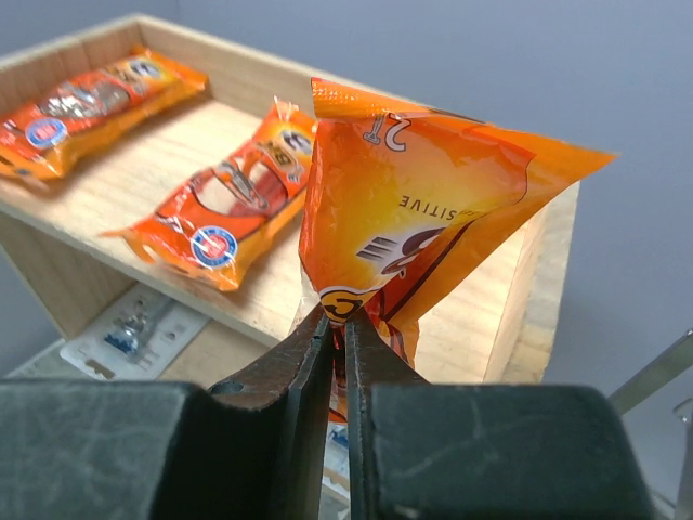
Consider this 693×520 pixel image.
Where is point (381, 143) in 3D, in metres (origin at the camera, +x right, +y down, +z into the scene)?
(0.006, -0.026, 0.097)

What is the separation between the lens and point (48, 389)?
0.110ft

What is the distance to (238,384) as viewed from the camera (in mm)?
77

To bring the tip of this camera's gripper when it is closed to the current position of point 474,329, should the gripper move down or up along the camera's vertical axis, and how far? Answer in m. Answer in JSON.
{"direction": "down", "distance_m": 0.023}

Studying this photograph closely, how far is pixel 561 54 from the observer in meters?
0.38

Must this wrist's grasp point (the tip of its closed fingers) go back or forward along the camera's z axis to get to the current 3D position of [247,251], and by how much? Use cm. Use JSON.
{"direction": "forward", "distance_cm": 9.4}

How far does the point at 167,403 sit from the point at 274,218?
241 mm

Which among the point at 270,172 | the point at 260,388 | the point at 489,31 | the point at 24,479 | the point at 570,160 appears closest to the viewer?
the point at 24,479

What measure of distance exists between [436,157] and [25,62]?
347mm

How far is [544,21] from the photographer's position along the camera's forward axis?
0.38 m

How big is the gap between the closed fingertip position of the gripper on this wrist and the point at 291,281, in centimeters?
11.2

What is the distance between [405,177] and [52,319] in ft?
1.48

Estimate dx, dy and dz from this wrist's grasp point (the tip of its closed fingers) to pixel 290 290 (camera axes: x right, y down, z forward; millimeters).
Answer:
(-32, 1, 102)

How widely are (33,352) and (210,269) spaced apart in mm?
618

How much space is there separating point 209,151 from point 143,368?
0.787 feet

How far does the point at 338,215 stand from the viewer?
4.01 inches

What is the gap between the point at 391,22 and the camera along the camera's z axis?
0.46 m

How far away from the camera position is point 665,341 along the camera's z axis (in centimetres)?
48.5

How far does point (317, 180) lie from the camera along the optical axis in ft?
0.33

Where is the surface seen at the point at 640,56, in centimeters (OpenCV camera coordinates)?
(23.8, -16.7, 35.0)

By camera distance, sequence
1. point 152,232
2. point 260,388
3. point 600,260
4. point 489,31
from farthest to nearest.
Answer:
point 600,260 → point 489,31 → point 152,232 → point 260,388

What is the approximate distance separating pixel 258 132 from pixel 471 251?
0.750ft

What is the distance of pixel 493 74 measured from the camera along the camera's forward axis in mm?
426

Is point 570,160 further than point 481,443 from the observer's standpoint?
Yes

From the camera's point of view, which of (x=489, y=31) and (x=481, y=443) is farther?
(x=489, y=31)

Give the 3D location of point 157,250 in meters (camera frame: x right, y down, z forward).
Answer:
(-0.106, -0.004, 0.227)

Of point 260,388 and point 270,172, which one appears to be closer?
point 260,388
